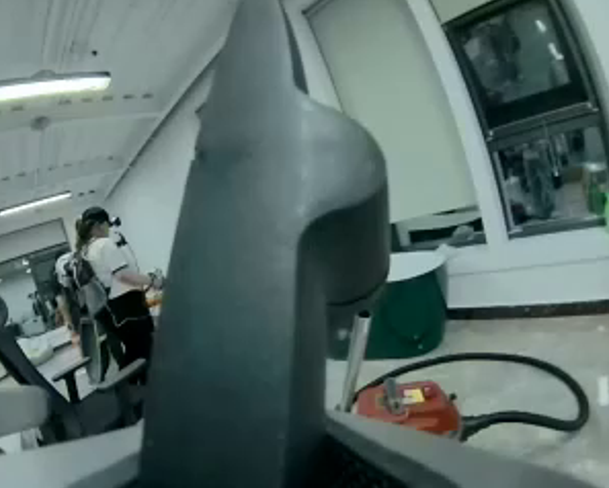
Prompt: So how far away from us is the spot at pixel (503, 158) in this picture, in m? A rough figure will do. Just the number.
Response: 1.8

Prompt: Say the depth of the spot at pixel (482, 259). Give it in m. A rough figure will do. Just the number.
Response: 1.8

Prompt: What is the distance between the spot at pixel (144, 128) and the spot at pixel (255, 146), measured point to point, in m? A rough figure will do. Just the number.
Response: 4.4

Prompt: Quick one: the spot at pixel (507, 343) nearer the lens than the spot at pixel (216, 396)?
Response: No

